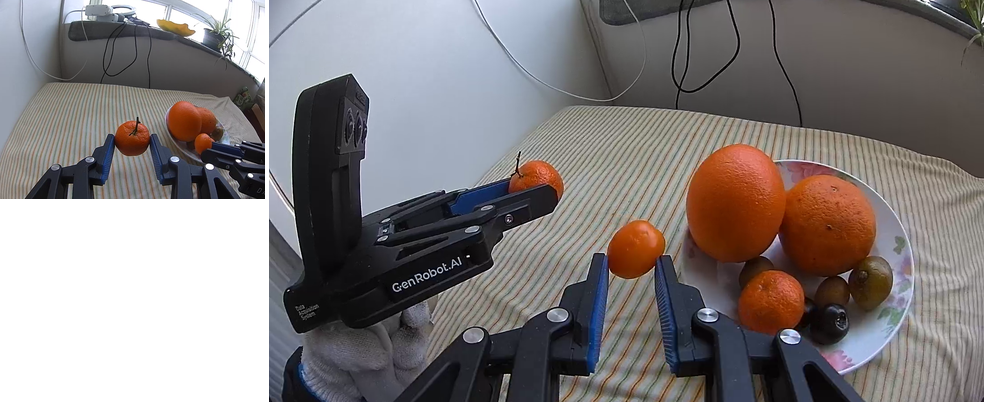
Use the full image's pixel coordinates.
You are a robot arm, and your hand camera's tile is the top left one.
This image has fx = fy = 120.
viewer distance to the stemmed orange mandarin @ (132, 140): 4 inches
